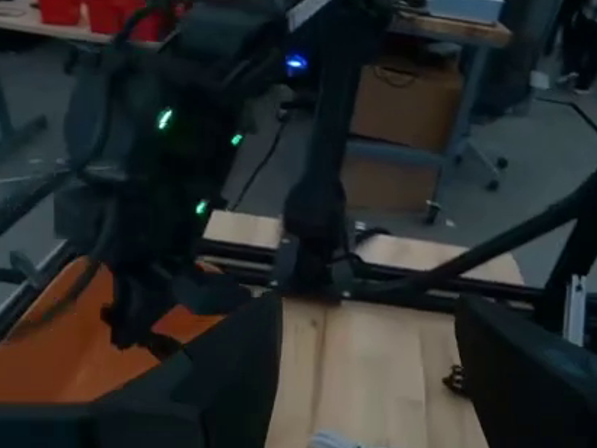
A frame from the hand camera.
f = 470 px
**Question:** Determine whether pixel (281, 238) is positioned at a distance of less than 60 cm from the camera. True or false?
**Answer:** False.

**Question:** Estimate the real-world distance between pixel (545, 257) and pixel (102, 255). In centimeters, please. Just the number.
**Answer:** 227.3

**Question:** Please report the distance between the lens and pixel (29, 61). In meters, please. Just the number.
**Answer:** 4.213

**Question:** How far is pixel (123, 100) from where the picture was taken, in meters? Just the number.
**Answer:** 0.303

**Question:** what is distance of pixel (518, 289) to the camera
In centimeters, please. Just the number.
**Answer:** 74.4

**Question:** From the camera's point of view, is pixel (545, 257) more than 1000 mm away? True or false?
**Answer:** True.

